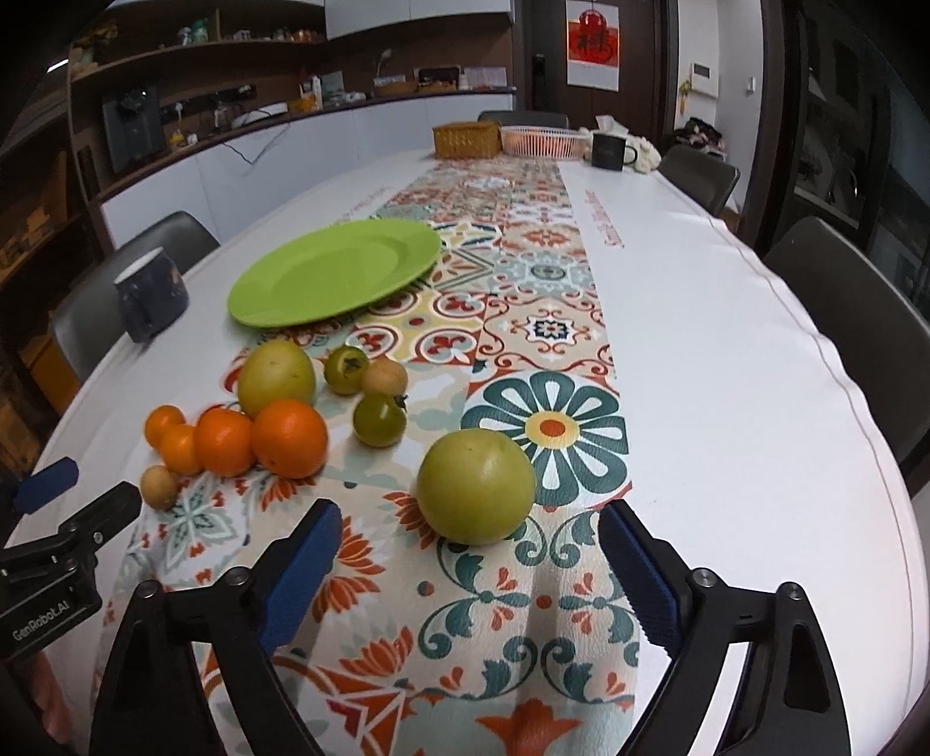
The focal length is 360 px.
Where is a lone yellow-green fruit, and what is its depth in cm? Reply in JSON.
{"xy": [475, 485], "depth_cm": 12.8}
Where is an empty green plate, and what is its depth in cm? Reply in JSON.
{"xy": [335, 271], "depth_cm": 32.7}
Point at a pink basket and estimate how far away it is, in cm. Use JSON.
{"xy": [544, 141], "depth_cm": 74.1}
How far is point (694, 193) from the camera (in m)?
0.59
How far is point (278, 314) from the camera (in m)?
0.26
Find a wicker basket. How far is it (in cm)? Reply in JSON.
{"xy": [465, 138], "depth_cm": 73.9}
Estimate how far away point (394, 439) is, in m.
0.18
